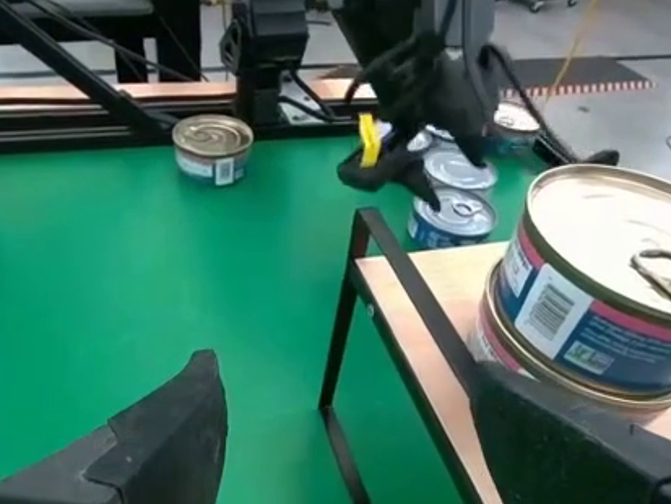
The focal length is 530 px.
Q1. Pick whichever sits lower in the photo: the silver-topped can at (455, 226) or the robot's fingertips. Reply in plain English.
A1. In the photo, the robot's fingertips appear lower than the silver-topped can at (455, 226).

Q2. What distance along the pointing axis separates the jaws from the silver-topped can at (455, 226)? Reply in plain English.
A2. About 40 cm.

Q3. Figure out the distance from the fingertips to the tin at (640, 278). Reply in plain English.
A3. About 12 cm from the tin at (640, 278).

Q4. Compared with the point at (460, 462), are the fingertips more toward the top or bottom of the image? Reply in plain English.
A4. The fingertips are closer to the top edge than the point at (460, 462).

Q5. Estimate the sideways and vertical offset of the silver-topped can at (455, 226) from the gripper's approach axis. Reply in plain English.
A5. Move the gripper 13 cm to the right and 7 cm down.

